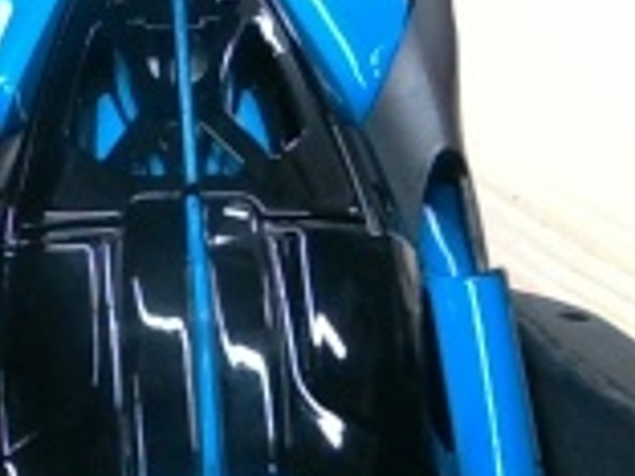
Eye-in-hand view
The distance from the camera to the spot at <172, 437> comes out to 7.7 cm.
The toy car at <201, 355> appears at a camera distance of 7.9 cm.
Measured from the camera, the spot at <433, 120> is 9.1 cm away.
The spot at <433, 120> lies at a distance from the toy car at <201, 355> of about 3.3 cm.
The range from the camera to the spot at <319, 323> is 8.3 cm.
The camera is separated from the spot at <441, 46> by 9.5 cm.
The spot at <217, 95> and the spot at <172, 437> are 3.3 cm apart.
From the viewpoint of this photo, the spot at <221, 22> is 9.0 cm away.
